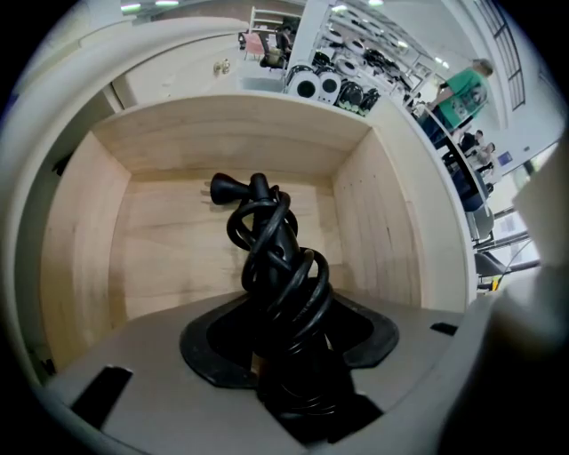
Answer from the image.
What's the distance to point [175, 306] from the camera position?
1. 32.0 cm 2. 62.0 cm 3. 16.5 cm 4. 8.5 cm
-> 4
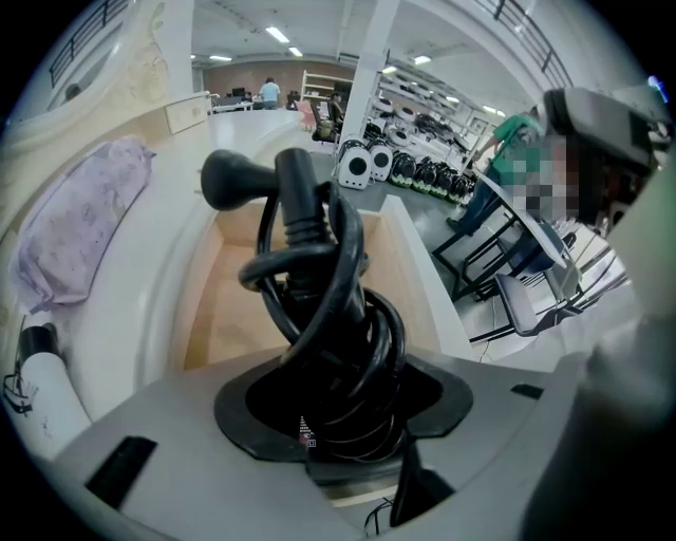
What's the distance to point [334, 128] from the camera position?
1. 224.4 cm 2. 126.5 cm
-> 1
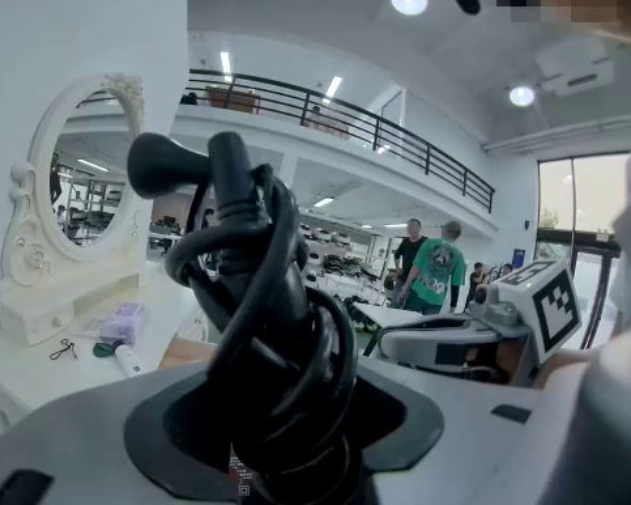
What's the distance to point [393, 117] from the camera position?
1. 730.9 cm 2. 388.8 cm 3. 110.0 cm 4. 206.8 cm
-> 2
